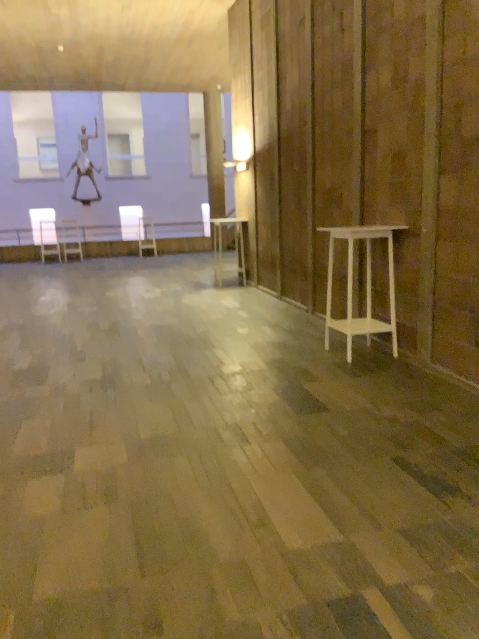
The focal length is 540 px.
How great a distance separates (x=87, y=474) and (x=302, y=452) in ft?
3.92

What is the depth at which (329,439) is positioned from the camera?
3.23m

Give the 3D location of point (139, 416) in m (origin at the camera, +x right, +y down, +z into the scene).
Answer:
(-0.67, 0.71, 3.63)

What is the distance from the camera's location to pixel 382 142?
4781mm

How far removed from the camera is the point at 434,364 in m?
4.41

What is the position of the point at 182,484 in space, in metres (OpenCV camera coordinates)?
(-0.29, 0.88, 2.75)

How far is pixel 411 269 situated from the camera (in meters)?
4.66

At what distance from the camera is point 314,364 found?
468 centimetres

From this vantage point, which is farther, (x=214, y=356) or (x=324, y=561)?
(x=214, y=356)

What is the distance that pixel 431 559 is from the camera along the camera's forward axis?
213 centimetres

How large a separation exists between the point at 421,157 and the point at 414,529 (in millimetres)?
3053

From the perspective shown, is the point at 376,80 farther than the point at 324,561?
Yes

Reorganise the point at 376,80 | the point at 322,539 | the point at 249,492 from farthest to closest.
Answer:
the point at 376,80 > the point at 249,492 > the point at 322,539

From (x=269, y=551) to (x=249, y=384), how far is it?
2.05 metres

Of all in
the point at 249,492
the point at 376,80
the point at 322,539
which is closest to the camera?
the point at 322,539

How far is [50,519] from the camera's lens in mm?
2484

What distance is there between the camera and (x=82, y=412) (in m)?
3.76

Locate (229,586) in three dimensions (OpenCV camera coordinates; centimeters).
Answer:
(-3, 103, 201)

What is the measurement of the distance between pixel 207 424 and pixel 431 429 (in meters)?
1.41

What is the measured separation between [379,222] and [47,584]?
4.01 meters

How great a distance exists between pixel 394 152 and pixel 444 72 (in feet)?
2.71

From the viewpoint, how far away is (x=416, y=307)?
457 cm
